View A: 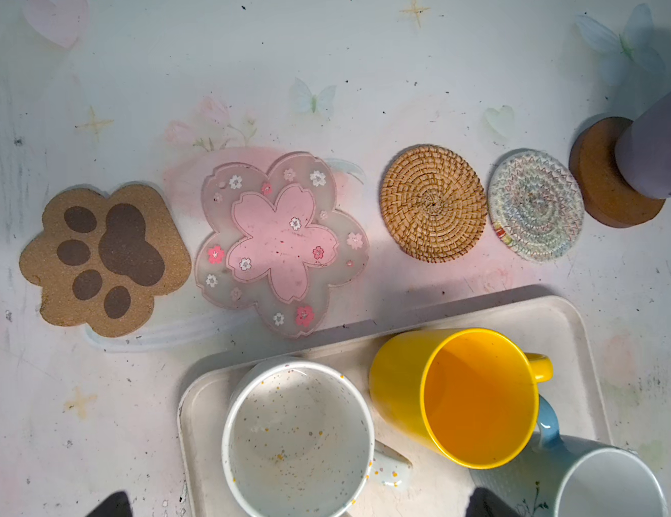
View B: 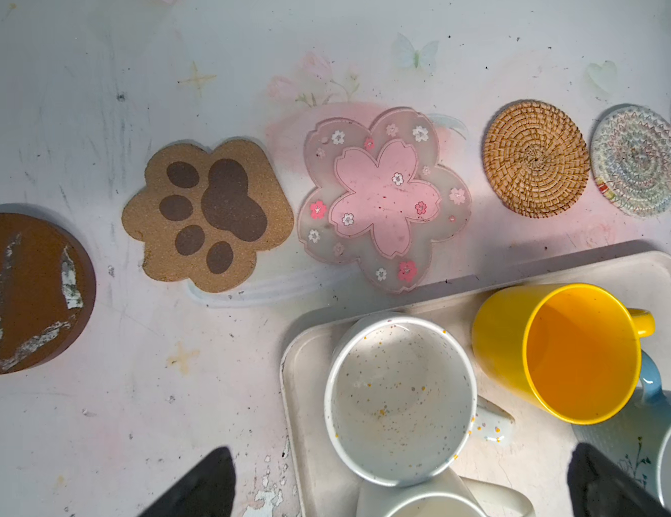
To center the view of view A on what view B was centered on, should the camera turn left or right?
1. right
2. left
2

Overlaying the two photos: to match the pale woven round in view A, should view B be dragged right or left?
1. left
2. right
1

